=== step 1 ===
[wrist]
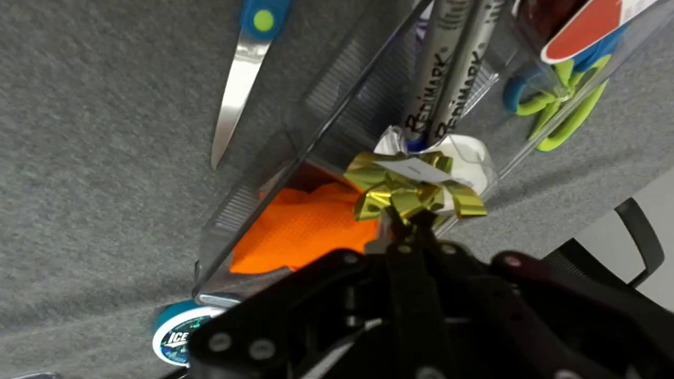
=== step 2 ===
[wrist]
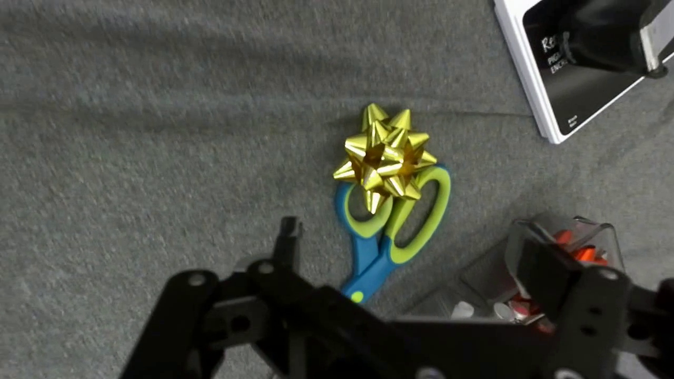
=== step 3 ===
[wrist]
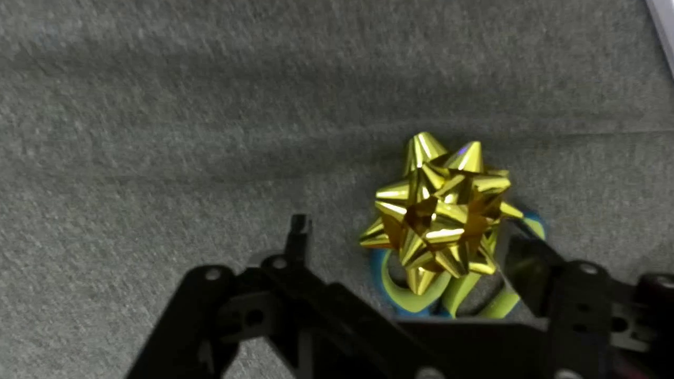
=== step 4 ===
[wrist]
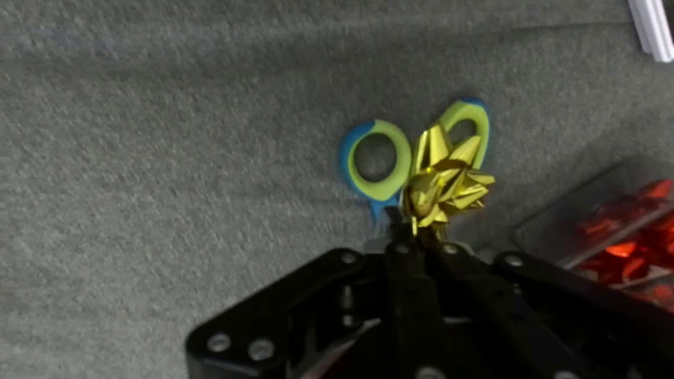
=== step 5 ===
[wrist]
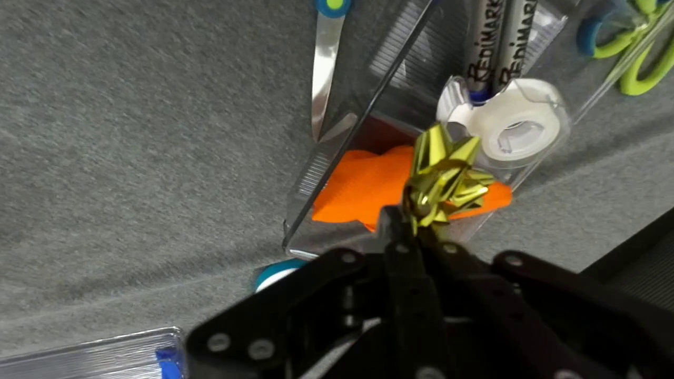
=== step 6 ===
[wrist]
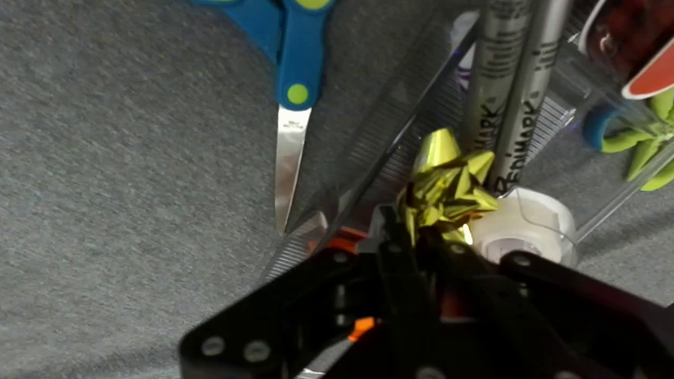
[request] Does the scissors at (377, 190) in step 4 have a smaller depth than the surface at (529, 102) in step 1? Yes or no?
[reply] yes
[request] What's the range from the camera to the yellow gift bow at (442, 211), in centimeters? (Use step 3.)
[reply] 16.6 cm
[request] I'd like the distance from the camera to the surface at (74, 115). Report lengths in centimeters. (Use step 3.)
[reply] 16.0 cm
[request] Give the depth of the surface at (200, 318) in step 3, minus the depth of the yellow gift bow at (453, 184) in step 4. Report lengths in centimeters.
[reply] -6.1 cm
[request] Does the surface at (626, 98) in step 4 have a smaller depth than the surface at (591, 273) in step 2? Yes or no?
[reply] no
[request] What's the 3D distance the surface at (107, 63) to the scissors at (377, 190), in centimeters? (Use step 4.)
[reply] 15.5 cm
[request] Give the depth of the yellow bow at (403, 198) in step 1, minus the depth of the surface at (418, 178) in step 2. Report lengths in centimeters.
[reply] -11.7 cm
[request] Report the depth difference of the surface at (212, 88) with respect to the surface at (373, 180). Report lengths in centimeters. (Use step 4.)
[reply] -3.5 cm
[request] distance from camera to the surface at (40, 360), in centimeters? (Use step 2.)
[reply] 24.5 cm
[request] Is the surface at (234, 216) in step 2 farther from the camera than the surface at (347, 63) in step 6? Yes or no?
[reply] yes
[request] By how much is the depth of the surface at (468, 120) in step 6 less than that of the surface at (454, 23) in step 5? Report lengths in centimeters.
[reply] 8.1 cm
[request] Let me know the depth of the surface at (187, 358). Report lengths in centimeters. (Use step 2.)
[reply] 8.0 cm
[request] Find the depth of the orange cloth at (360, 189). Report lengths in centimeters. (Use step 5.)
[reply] 22.9 cm
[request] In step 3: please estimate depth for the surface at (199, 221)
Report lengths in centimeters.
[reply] 18.4 cm
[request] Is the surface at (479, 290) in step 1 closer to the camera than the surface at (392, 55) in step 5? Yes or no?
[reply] yes
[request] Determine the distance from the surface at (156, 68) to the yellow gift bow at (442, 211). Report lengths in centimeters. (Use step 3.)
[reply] 13.3 cm
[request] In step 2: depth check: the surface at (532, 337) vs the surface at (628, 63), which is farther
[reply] the surface at (628, 63)
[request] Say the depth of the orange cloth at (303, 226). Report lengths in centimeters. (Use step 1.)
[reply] 20.8 cm
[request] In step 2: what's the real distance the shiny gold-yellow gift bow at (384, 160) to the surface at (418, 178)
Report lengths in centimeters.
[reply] 3.8 cm
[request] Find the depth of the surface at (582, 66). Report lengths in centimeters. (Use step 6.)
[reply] 19.7 cm
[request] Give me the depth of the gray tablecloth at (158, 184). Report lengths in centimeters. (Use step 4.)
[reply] 22.1 cm
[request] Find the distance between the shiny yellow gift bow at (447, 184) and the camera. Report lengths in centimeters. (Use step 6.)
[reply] 15.1 cm
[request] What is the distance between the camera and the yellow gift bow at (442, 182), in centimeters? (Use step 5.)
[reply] 15.0 cm
